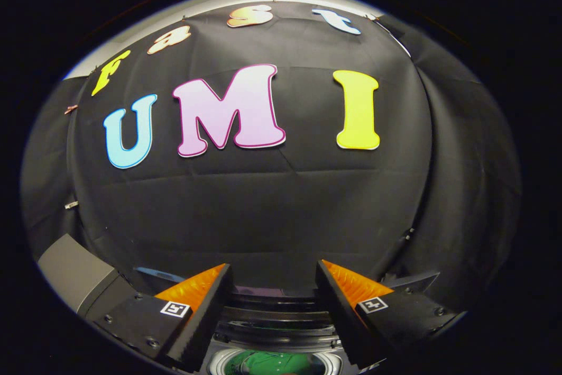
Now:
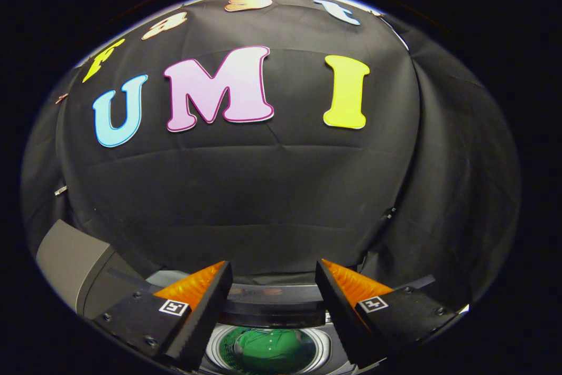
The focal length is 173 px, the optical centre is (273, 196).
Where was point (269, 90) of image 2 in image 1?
[280, 112]
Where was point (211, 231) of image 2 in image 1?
[224, 258]
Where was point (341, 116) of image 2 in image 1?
[355, 136]
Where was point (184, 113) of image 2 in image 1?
[194, 138]
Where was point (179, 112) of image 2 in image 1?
[190, 136]
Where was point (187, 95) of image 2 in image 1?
[197, 118]
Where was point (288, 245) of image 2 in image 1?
[304, 271]
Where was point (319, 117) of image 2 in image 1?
[332, 140]
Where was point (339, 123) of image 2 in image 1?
[353, 145]
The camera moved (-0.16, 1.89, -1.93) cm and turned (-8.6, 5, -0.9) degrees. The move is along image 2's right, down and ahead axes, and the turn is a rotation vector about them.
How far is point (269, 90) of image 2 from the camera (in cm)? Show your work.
Same point in image 1: (280, 112)
Lens distortion: too large to triangulate
Estimated depth: about 44.5 cm
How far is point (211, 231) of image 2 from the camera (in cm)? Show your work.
Same point in image 1: (224, 258)
Lens distortion: too large to triangulate
Estimated depth: about 73.3 cm
